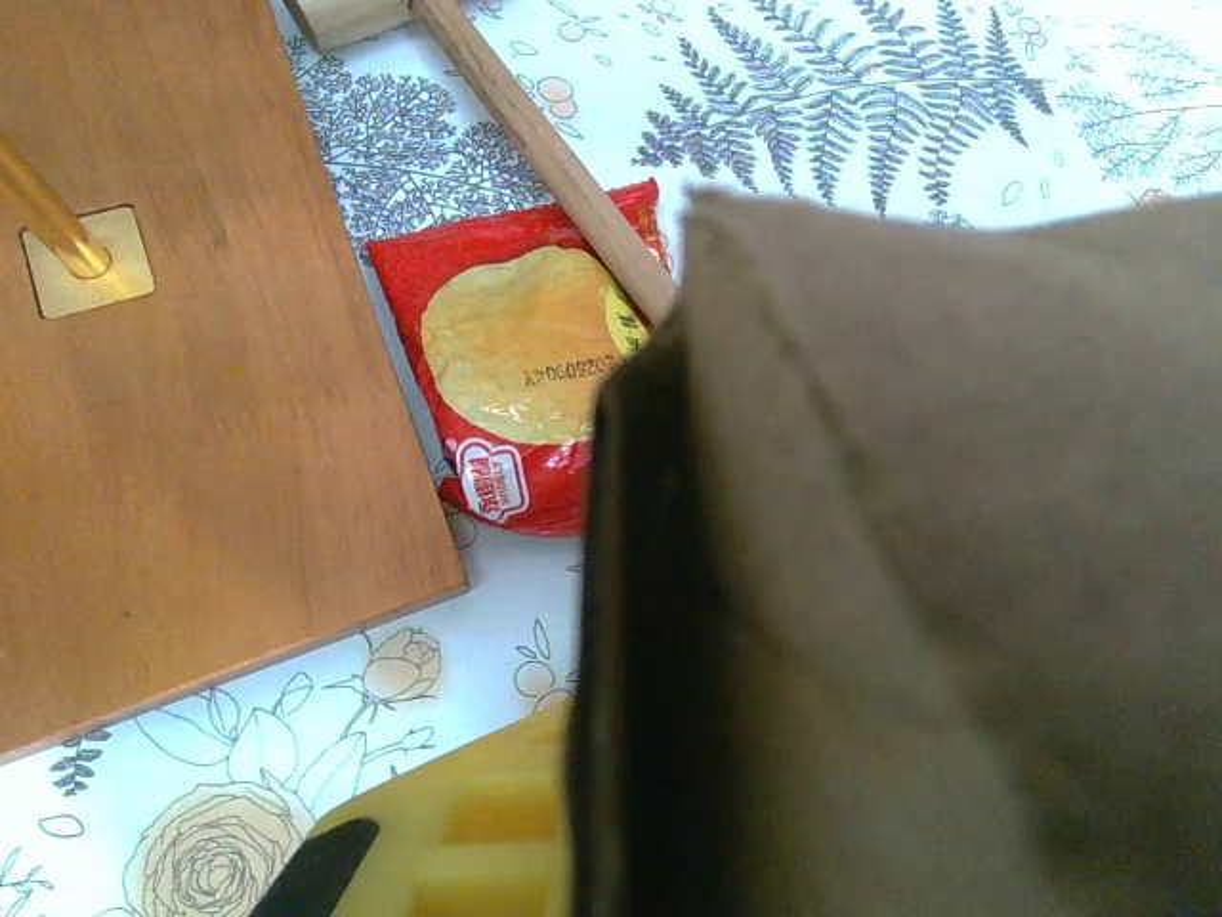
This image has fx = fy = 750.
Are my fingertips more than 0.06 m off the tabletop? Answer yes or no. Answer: Yes.
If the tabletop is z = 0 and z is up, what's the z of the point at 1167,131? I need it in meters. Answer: Roughly 0.000 m.
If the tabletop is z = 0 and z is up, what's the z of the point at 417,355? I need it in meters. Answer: Roughly 0.018 m.
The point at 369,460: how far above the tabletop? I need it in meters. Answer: Roughly 0.018 m.
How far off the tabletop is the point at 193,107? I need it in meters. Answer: Roughly 0.019 m.
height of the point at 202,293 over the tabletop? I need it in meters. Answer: Roughly 0.018 m.
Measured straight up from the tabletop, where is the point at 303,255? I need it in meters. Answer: Roughly 0.018 m.
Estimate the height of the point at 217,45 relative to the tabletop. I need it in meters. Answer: Roughly 0.019 m.
